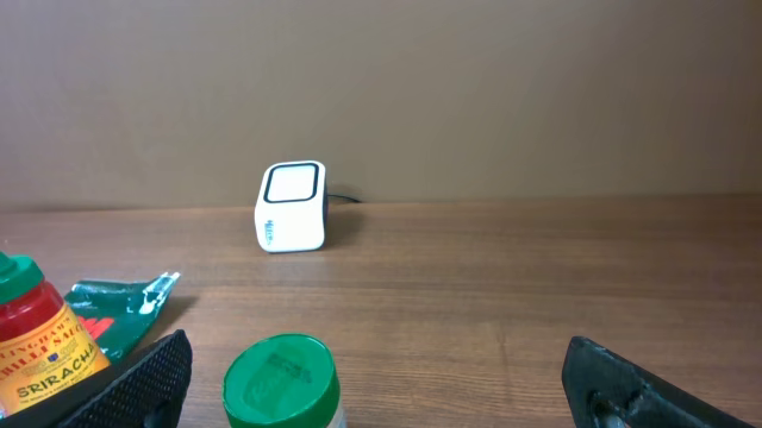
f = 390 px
(1) Applying a synthetic depth-of-field filter focused right near the lens, which would lose more detail, the bottle seen at (51, 356) or the green packet seen at (114, 307)?
Solution: the green packet
(2) If the bottle seen at (51, 356) switched sides relative to the gripper, would it end up on the camera's right?
Solution: yes
